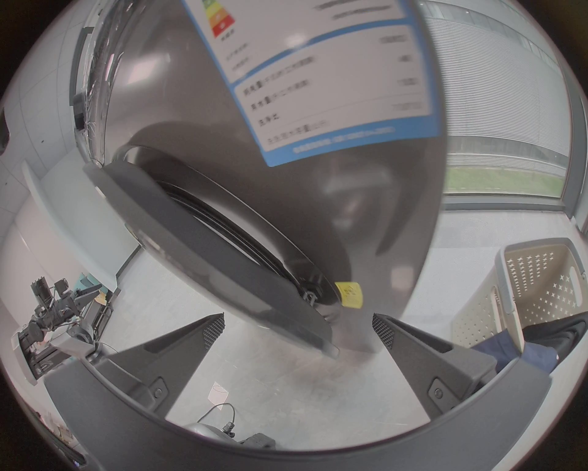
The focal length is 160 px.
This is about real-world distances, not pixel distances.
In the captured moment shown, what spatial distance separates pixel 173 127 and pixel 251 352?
2.463ft

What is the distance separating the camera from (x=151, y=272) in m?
1.567

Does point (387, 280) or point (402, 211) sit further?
point (387, 280)

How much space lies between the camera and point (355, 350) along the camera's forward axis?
44.3 centimetres

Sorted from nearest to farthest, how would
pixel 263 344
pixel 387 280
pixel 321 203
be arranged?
pixel 321 203, pixel 387 280, pixel 263 344

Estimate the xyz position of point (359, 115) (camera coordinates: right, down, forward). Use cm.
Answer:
(2.0, -3.7, 4.0)

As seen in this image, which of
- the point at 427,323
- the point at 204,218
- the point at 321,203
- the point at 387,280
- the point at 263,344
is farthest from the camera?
the point at 263,344

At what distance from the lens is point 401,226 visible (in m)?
0.064

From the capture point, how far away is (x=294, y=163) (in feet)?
0.202

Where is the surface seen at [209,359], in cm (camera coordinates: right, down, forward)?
(-40.3, 59.0, 58.6)

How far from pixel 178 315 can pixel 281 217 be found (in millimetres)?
1233

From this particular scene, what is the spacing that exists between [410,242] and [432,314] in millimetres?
607

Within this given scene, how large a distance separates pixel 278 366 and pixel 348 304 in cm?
55.2

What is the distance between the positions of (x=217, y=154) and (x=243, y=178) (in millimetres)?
18

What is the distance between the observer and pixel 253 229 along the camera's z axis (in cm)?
11.5

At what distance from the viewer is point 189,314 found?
2.783 ft

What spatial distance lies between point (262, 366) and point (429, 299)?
26.65 inches

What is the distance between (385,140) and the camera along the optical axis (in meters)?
0.043

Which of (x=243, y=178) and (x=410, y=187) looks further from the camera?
(x=243, y=178)

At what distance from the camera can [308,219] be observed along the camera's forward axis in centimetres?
8.2

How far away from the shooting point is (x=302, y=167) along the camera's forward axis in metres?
0.062

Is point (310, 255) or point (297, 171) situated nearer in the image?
point (297, 171)

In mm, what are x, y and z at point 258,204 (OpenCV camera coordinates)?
(-20, -17, 88)
